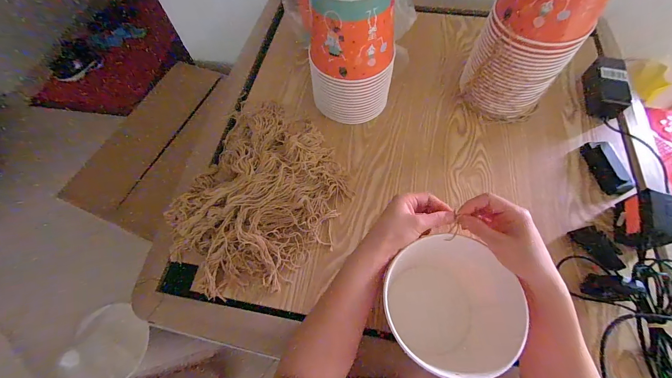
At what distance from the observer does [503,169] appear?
56.3 cm

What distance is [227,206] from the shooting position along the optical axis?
18.85 inches

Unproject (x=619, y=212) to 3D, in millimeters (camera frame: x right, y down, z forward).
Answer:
(490, 41, 502)

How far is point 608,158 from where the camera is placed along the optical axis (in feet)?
1.77

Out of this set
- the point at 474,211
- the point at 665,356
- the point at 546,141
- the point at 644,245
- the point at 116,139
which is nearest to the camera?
the point at 474,211

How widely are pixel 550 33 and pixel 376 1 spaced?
0.920 ft

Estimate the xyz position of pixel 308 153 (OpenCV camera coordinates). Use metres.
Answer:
(-0.050, -0.065, 0.535)

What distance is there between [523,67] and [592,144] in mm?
212

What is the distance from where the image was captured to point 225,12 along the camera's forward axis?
0.84m

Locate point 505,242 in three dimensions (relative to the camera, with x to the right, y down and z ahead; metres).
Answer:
(0.205, 0.065, 0.351)

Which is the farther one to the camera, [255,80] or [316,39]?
[255,80]

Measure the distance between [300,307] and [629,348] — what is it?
49.3 cm

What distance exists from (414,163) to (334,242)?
225mm

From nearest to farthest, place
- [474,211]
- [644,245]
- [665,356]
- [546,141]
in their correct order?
[474,211]
[665,356]
[644,245]
[546,141]

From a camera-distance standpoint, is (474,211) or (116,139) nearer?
(474,211)

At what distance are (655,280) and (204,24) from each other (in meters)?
1.11

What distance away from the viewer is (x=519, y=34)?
474mm

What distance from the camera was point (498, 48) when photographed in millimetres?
511

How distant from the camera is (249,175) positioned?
50.1cm

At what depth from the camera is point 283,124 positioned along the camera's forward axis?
1.974 feet

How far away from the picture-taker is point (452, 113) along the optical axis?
0.63 metres

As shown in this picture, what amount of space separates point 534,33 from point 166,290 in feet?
2.40

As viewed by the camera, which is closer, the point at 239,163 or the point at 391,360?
the point at 391,360
